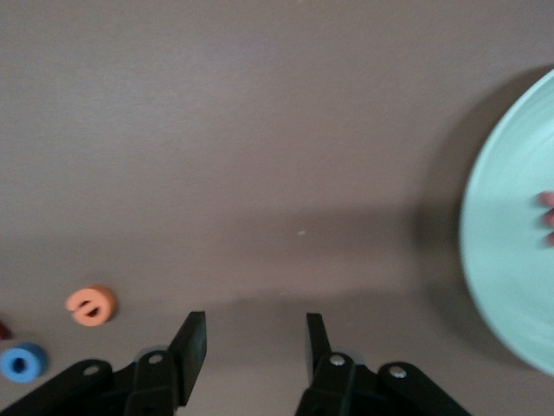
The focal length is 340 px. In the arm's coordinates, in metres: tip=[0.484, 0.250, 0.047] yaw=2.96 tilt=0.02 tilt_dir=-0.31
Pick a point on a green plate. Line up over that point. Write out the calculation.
Green plate: pixel (506, 253)
Where the gripper would land: (263, 292)
Gap right in the image ≈ 0.152 m
Gap up in the image ≈ 0.026 m
Image right, in the arm's axes = (cos(yaw), sin(yaw)) = (cos(2.96), sin(2.96)) = (-0.984, 0.181)
Image up, in the arm's axes = (-sin(yaw), cos(yaw)) = (-0.181, -0.984)
Move = gap right × image right + gap up × image up = 0.152 × (-0.984, 0.181) + 0.026 × (-0.181, -0.984) = (-0.154, 0.002) m
New position = tip + move = (0.484, 0.250) + (-0.154, 0.002) = (0.330, 0.252) m
Distance to move = √((-0.154)² + 0.002²) = 0.154 m
Lined up before moving (within 0.02 m)? 0.154 ≥ 0.02, so no
